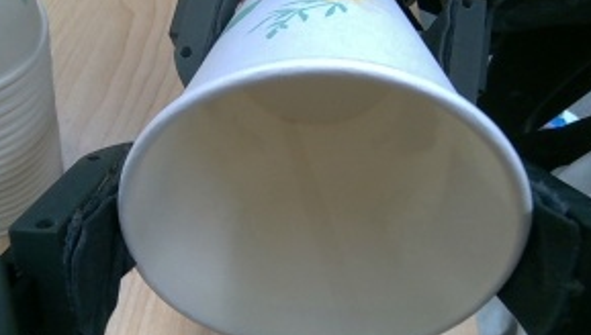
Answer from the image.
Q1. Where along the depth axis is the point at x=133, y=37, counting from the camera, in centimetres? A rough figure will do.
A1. 29

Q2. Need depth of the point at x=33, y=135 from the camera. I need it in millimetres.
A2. 167

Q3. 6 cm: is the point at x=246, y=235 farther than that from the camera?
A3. Yep

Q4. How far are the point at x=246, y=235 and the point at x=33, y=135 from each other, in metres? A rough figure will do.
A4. 0.12

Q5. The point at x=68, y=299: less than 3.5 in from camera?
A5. Yep

